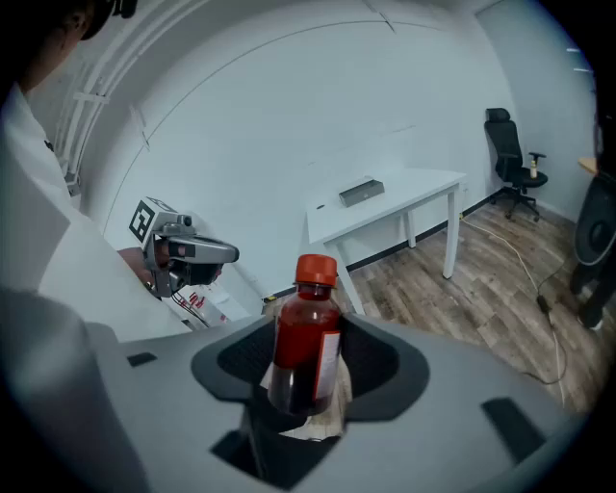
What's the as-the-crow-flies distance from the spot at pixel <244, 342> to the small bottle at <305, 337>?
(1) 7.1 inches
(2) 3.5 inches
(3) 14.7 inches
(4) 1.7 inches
(4)

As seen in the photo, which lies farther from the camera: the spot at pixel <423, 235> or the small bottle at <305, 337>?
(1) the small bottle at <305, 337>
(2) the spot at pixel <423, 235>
(2)

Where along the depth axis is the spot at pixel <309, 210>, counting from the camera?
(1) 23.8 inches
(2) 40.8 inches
(2)

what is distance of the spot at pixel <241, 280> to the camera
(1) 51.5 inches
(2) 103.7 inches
(1)

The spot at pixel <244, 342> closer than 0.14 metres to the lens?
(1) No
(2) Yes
(2)

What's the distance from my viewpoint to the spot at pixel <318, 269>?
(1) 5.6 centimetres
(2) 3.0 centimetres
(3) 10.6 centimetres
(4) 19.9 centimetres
(3)

